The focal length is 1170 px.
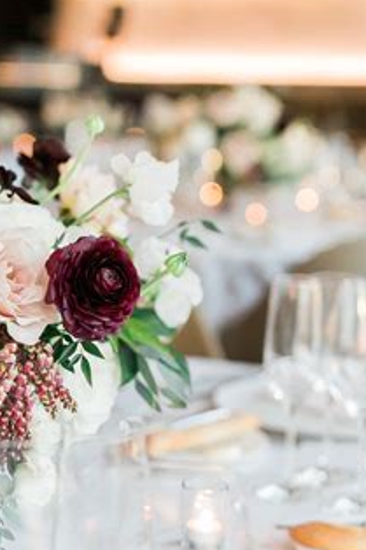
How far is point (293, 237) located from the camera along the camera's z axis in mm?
3730

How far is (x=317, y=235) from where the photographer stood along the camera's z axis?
379 cm

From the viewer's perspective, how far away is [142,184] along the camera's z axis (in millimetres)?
1052

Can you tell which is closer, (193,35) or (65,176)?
(65,176)

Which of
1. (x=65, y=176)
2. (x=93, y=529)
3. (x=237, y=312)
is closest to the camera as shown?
(x=93, y=529)

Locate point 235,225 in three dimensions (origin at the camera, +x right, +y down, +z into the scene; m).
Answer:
(0.17, -0.16, 3.85)

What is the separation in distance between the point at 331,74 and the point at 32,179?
864 centimetres

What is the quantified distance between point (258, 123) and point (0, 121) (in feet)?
3.64

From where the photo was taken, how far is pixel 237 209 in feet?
13.5

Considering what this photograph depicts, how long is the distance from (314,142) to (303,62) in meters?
5.25

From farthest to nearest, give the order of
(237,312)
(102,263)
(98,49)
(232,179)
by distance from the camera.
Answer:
(98,49) → (232,179) → (237,312) → (102,263)

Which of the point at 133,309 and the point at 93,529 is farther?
the point at 133,309

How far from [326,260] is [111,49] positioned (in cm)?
718

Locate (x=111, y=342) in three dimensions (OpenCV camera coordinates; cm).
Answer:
(-6, 6, 103)

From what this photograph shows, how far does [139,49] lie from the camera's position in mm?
10140

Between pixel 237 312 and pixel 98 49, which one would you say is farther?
pixel 98 49

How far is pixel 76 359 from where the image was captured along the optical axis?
0.96 metres

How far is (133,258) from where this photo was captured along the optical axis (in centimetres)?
105

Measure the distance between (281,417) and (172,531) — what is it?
2.87 ft

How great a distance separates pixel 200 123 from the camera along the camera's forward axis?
4306mm

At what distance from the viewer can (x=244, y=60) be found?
9.87m

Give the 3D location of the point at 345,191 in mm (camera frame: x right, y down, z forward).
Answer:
(658, -334, 4795)

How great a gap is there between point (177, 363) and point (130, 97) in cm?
743
